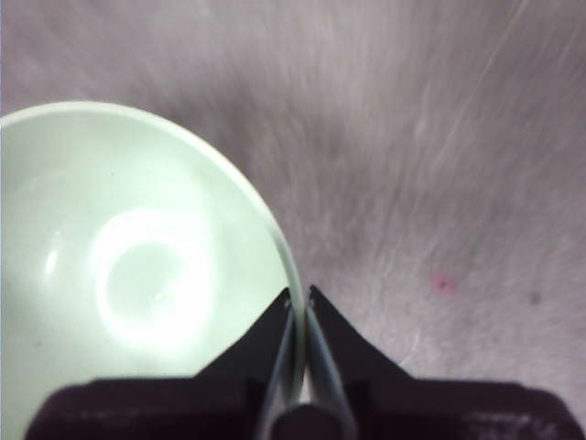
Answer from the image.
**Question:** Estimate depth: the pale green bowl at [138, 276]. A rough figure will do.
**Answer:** It's roughly 17 cm from the lens.

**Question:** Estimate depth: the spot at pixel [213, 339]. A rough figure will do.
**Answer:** It's roughly 16 cm from the lens.

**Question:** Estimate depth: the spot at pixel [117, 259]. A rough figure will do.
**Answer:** It's roughly 17 cm from the lens.

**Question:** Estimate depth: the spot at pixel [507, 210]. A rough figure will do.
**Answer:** It's roughly 18 cm from the lens.

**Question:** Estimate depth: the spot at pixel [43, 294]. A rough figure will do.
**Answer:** It's roughly 16 cm from the lens.

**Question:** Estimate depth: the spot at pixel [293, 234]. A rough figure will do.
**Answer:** It's roughly 19 cm from the lens.

